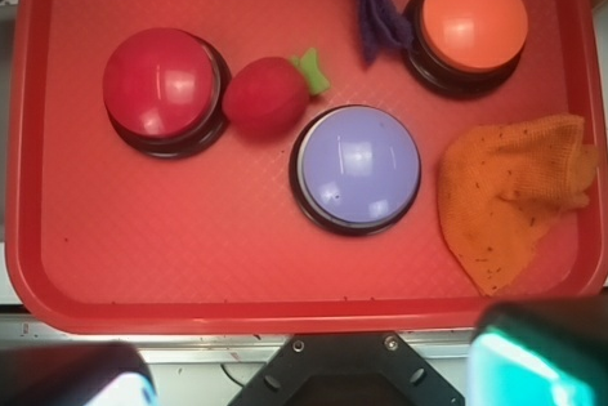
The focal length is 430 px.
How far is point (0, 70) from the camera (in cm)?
32.6
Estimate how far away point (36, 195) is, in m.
0.300
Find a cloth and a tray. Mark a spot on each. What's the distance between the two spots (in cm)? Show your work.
Cloth: at (508, 177), depth ~ 26.5 cm
Tray: at (126, 241), depth ~ 30.0 cm
Offset in the image plane ~ 25.9 cm
Depth offset = 30.0 - 26.5 = 3.5 cm
Total distance = sqrt(offset in the image plane**2 + depth offset**2) = sqrt(25.9**2 + 3.5**2) = 26.1 cm
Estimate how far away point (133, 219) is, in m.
0.301
